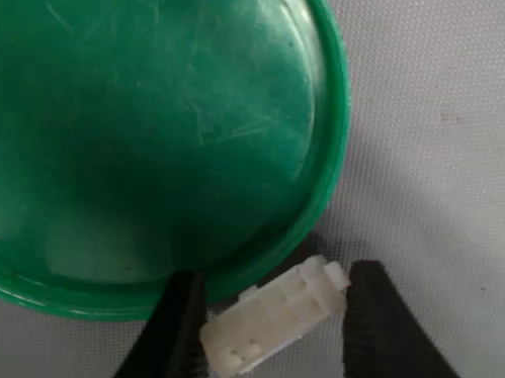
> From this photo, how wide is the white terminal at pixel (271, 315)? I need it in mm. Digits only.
10
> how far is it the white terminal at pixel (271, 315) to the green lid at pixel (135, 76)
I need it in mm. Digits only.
47
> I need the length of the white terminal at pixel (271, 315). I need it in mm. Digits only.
27
